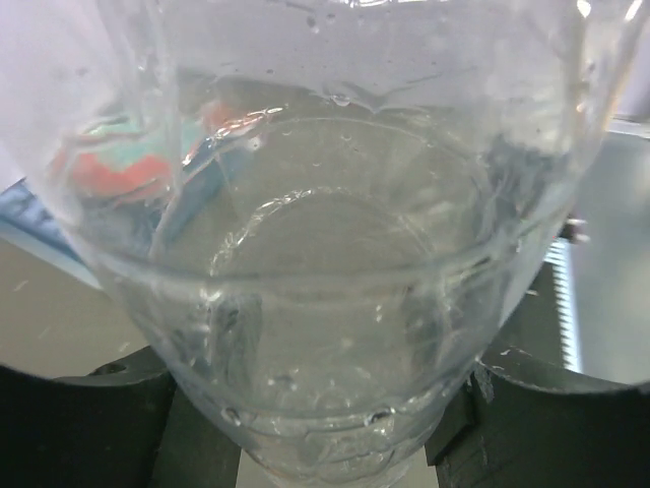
<question>From this vantage point, how far off is the surface at [85, 282]?</question>
<answer>roughly 53.6 centimetres</answer>
<question>Where along the depth axis is the surface at [31, 324], counting from the camera?</question>
<answer>roughly 49.8 centimetres</answer>
<question>Is the surface at [30, 321] in front of the surface at [28, 199], as seen from the camera?</question>
<answer>yep</answer>
<question>which is nearer, the surface at [27, 245] or the surface at [34, 334]</question>
<answer>the surface at [34, 334]</answer>
<question>Distance from the surface at [620, 298] to the surface at [34, 334]?</question>
<answer>roughly 75.2 centimetres</answer>
<question>Less than 99 centimetres from the camera: is that where the surface at [620, 298] is?</question>
<answer>yep</answer>
